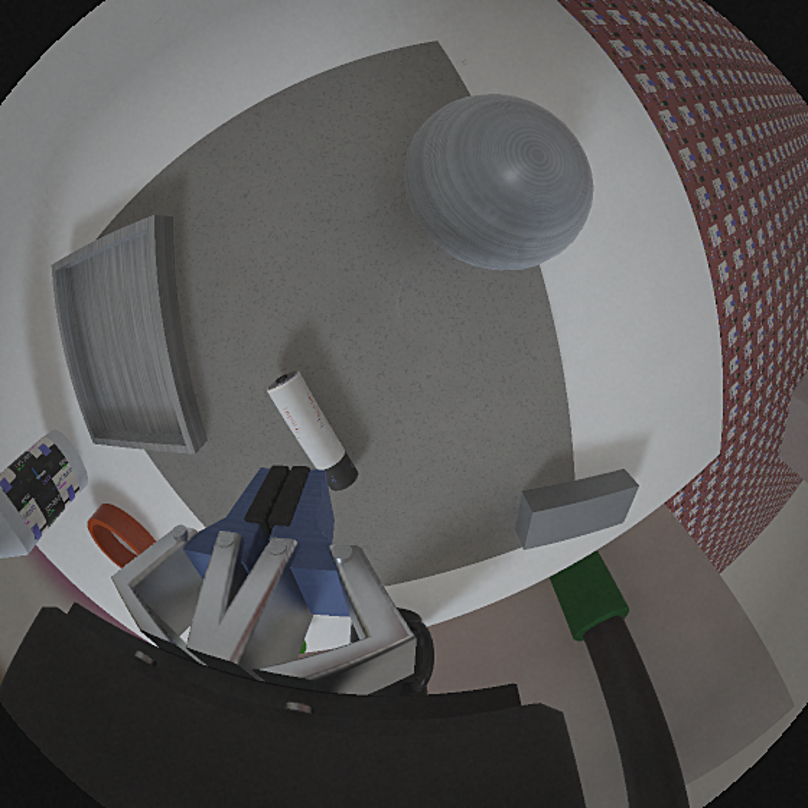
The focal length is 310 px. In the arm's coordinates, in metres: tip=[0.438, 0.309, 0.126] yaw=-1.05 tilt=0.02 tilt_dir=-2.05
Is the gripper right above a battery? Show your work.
Battery: at (312, 430)
Spot straight below the gripper: (330, 408)
Gap right in the picture: about -0.006 m
Gap up in the picture: about -0.003 m
Picture right, in the arm's axes = (cos(yaw), sin(yaw)) = (cos(-1.05), sin(-1.05)) = (0.498, -0.867)
Picture up, in the arm's axes = (-sin(yaw), cos(yaw)) = (0.867, 0.498)
Move = gap right * picture right + gap up * picture up = -0.006 * (0.498, -0.867) + (-0.003) * (0.867, 0.498) = (-0.006, 0.004) m
Goal = tip + move = (0.438, 0.309) + (-0.006, 0.004) = (0.432, 0.313) m
Length of the move = sqrt((-0.006)^2 + 0.004^2) = 0.007 m
Lined up (within 0.02 m)? 0.007 < 0.02, so yes
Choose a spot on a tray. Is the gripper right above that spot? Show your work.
Tray: at (127, 339)
Spot straight below the gripper: (330, 408)
Gap right in the picture: about -0.126 m
Gap up in the picture: about 0.049 m
Picture right, in the arm's axes = (cos(yaw), sin(yaw)) = (cos(-1.05), sin(-1.05)) = (0.498, -0.867)
Picture up, in the arm's axes = (-sin(yaw), cos(yaw)) = (0.867, 0.498)
Move = gap right * picture right + gap up * picture up = -0.126 * (0.498, -0.867) + 0.049 * (0.867, 0.498) = (-0.020, 0.134) m
Goal = tip + move = (0.438, 0.309) + (-0.020, 0.134) = (0.418, 0.443) m
Length of the move = sqrt((-0.020)^2 + 0.134^2) = 0.135 m
Lined up (within 0.02 m)? 0.135 >= 0.02, so no
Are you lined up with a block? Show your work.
Block: at (574, 508)
Spot straight below the gripper: (330, 408)
Gap right in the picture: about 0.147 m
Gap up in the picture: about -0.066 m
Picture right, in the arm's axes = (cos(yaw), sin(yaw)) = (cos(-1.05), sin(-1.05)) = (0.498, -0.867)
Picture up, in the arm's axes = (-sin(yaw), cos(yaw)) = (0.867, 0.498)
Move = gap right * picture right + gap up * picture up = 0.147 * (0.498, -0.867) + (-0.066) * (0.867, 0.498) = (0.016, -0.160) m
Goal = tip + move = (0.438, 0.309) + (0.016, -0.160) = (0.454, 0.149) m
Length of the move = sqrt(0.016^2 + (-0.160)^2) = 0.161 m
Lined up (within 0.02 m)? 0.161 >= 0.02, so no
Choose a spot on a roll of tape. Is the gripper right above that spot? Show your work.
Roll of tape: at (120, 527)
Spot straight below the gripper: (330, 408)
Gap right in the picture: about -0.221 m
Gap up in the picture: about -0.108 m
Picture right, in the arm's axes = (cos(yaw), sin(yaw)) = (cos(-1.05), sin(-1.05)) = (0.498, -0.867)
Picture up, in the arm's axes = (-sin(yaw), cos(yaw)) = (0.867, 0.498)
Move = gap right * picture right + gap up * picture up = -0.221 * (0.498, -0.867) + (-0.108) * (0.867, 0.498) = (-0.204, 0.138) m
Goal = tip + move = (0.438, 0.309) + (-0.204, 0.138) = (0.234, 0.447) m
Length of the move = sqrt((-0.204)^2 + 0.138^2) = 0.246 m
Lined up (within 0.02 m)? 0.246 >= 0.02, so no
